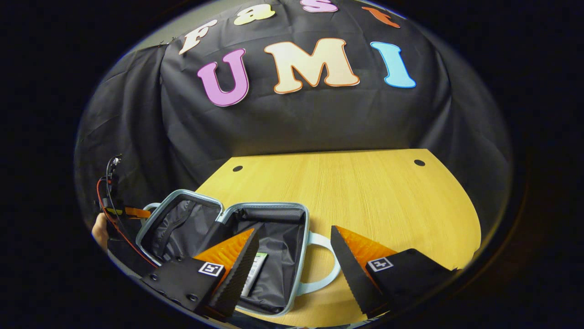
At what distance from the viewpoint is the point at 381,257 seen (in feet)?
0.241

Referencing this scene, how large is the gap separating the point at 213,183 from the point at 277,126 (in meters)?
0.422

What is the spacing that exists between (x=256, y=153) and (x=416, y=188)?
0.760 meters

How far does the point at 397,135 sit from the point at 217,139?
3.120 feet

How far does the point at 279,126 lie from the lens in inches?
25.29

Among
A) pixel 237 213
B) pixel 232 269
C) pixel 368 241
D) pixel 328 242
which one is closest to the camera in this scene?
pixel 232 269

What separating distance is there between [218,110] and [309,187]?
0.598 metres

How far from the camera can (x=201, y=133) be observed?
699 millimetres

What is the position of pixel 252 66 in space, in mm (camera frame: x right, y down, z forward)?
(-173, -500, 471)

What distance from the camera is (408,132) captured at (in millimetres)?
558

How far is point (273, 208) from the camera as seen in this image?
36.0 cm

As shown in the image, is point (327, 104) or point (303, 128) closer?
point (327, 104)

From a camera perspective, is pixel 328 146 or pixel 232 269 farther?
pixel 328 146

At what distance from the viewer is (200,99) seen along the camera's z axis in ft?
1.891

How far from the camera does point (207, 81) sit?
51.1cm

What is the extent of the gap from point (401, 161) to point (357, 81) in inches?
17.70

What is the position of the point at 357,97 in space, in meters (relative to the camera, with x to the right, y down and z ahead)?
(0.281, -0.347, 0.516)

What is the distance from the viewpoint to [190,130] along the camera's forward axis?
27.20 inches

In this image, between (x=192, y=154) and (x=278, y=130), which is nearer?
(x=278, y=130)

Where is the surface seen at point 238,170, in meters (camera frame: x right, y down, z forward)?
(-0.260, 0.014, 0.677)

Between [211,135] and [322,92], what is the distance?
61.8cm

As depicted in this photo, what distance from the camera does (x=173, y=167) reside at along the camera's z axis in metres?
0.752

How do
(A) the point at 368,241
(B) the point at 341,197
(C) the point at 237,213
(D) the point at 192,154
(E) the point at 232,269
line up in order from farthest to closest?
(D) the point at 192,154 > (B) the point at 341,197 > (C) the point at 237,213 > (A) the point at 368,241 > (E) the point at 232,269
